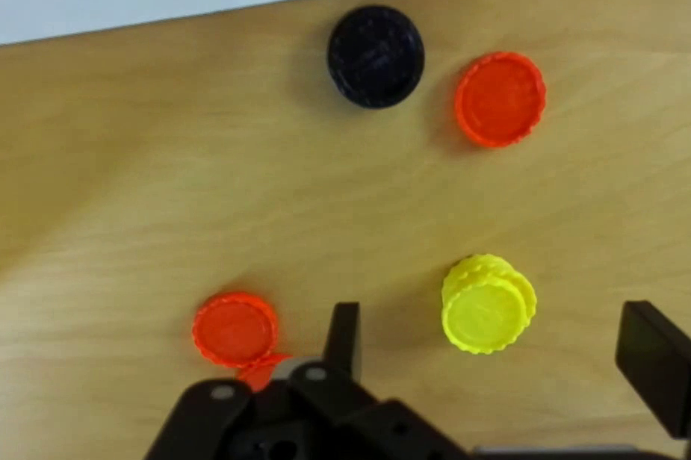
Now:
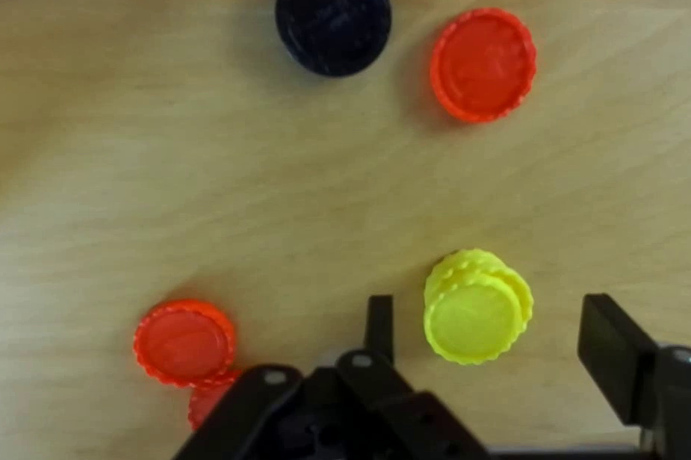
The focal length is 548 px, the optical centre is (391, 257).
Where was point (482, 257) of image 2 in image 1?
[494, 261]
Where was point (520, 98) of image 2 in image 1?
[531, 127]
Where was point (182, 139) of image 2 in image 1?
[242, 157]
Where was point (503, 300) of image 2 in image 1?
[511, 299]
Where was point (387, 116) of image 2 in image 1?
[416, 140]
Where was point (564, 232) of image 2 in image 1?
[565, 241]
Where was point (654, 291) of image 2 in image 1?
[644, 294]
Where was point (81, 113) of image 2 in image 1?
[159, 135]
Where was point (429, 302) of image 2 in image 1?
[446, 300]
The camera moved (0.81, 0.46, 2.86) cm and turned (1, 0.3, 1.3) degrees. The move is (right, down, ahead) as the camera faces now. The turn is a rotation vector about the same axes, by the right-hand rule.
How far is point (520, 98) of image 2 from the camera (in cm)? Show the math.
Match in image 1: (531, 127)
Lens distortion: small
Without the rotation = (531, 127) rotated by (-1, -0.3, -1.3) degrees = (525, 134)
Disparity in y = 134 − 98 = 36 px
Pixels from centre = 134 − 257 = -123 px
Depth = (focal length × move down − pixels from centre × move ahead) / disparity = (548 × 0.46 − (-123) × 2.86) / 36 = (252.08 − (-351.78)) / 36 = 603.86 / 36 = 16.8 cm
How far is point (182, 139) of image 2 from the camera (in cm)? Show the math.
Match in image 1: (242, 157)
Lens distortion: small
Without the rotation = (242, 157) rotated by (-1, -0.3, -1.3) degrees = (237, 170)
Disparity in x = 237 − 182 = 55 px
Pixels from centre = 237 − 391 = -154 px
Depth = (focal length × move right − pixels from centre × move ahead) / disparity = (548 × 0.81 − (-154) × 2.86) / 55 = (443.88 − (-440.44)) / 55 = 884.32 / 55 = 16.1 cm
